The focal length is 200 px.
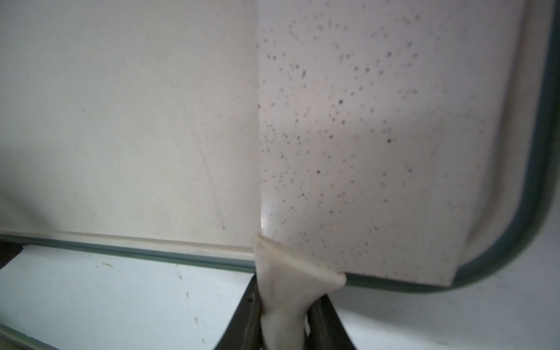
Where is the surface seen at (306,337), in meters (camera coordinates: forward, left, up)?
(0.078, -0.011, -0.060)

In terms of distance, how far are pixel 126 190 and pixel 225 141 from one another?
0.067 meters

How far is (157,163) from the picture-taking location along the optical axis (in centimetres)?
9.5

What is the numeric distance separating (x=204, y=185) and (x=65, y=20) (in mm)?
92

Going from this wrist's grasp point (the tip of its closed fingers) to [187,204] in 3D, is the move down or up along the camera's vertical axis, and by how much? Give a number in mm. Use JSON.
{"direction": "up", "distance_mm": 37}

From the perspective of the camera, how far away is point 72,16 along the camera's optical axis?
0.086 meters

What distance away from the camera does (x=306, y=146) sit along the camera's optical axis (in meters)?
0.070

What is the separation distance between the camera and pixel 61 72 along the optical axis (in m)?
0.095

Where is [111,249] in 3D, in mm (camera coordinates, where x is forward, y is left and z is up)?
(124, 106, -44)

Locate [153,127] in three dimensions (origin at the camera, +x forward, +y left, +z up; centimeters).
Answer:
(9.0, 5.8, 2.0)

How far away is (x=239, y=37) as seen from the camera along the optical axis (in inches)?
2.80

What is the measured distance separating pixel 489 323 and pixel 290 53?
4.67 inches

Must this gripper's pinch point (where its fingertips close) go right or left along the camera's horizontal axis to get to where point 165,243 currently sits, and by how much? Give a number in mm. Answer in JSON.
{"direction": "left", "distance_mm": 64}

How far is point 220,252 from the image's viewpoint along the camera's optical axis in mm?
98

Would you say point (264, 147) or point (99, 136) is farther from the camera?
point (99, 136)

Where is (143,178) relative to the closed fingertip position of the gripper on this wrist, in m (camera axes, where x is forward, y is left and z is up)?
(0.005, 0.070, 0.049)

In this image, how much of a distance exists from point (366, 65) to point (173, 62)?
73 mm

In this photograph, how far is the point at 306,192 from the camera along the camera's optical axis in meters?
0.073

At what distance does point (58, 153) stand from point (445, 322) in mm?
206

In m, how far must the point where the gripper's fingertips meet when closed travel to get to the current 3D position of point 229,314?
0.041

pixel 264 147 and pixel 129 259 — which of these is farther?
pixel 129 259

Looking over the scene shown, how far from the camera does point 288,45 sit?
0.063m

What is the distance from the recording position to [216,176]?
0.290ft

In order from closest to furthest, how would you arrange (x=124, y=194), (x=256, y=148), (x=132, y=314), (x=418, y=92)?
(x=418, y=92) → (x=256, y=148) → (x=124, y=194) → (x=132, y=314)

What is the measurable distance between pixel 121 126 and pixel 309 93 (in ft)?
0.300

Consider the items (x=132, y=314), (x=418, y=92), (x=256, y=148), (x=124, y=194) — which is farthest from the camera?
(x=132, y=314)
